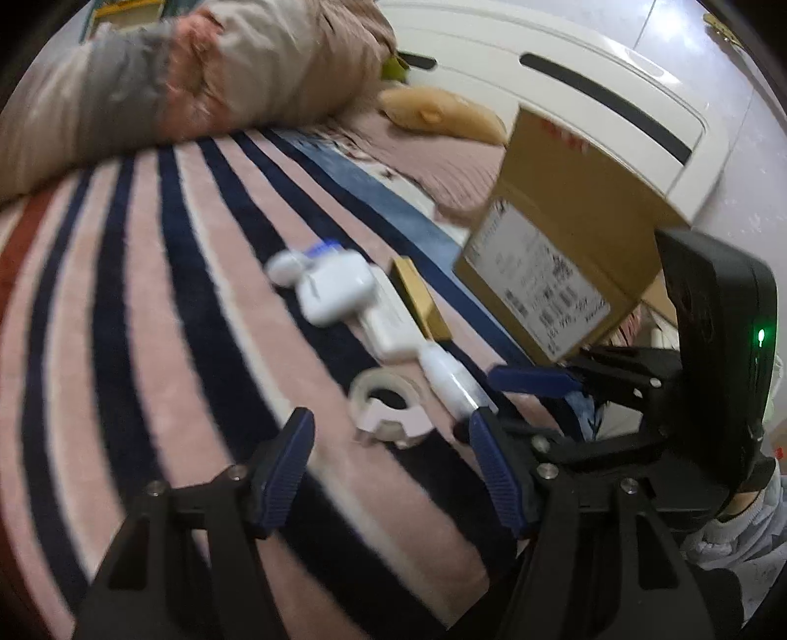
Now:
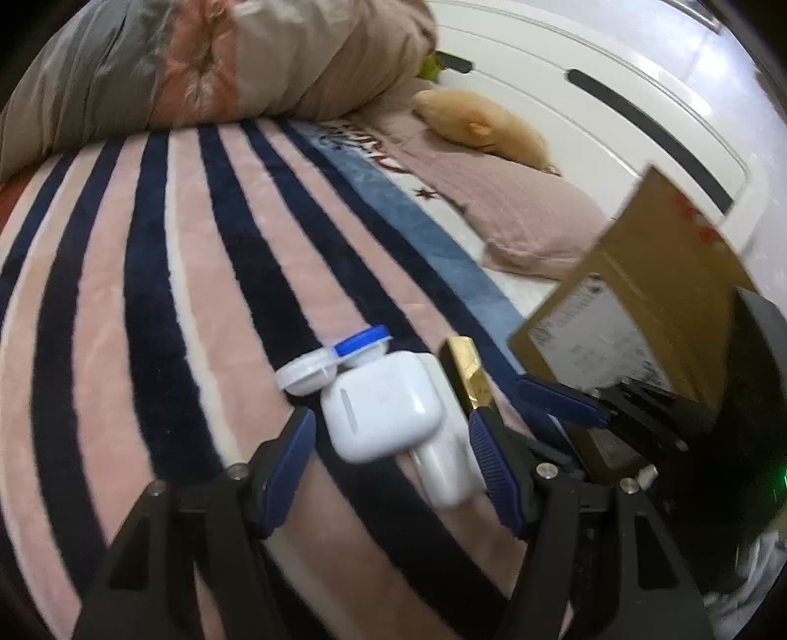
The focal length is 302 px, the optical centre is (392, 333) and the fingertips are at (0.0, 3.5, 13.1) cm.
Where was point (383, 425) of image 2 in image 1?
[336, 294]
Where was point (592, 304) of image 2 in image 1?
[502, 221]
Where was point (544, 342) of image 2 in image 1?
[475, 260]
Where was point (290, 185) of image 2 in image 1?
[277, 176]
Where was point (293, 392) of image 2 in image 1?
[278, 283]
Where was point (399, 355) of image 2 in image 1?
[348, 255]
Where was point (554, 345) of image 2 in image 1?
[482, 260]
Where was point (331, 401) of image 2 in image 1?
[302, 284]
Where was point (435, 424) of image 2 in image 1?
[370, 289]
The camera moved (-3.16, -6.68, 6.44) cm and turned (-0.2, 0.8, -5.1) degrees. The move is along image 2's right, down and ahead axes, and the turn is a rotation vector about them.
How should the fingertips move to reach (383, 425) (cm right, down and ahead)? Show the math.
In image 1: (336, 294)
Lens distortion: small
Corrected for the turn = (336, 294) rotated by (0.2, -0.8, 5.1) degrees = (335, 288)
Parallax in y = 288 - 425 = -137 px
Pixels from centre = 288 - 333 = -45 px
Depth = (focal length × move down - pixels from centre × move ahead) / parallax = (302 × (-6.68) - (-45) × 6.44) / (-137) = (-2017.36 - (-289.8)) / (-137) = -1727.56 / (-137) = 12.6 cm
Right of the camera ≈ -0.4 cm
Down from the camera ≈ 4.0 cm
Offset = (right, down, depth) - fingertips = (-0.4, 4.0, 12.6) - (0.0, 3.5, 13.1) = (-0.4, 0.5, -0.5) cm
Between the fingers? yes
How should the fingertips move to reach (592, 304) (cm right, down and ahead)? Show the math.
In image 1: (502, 221)
Lens distortion: too large to triangulate
Estimated depth ≈ 16.1 cm
Right of the camera ≈ 12.7 cm
Down from the camera ≈ -1.8 cm
Offset = (right, down, depth) - fingertips = (12.7, -1.8, 16.1) - (0.0, 3.5, 13.1) = (12.7, -5.3, 3.0) cm
Between the fingers? no
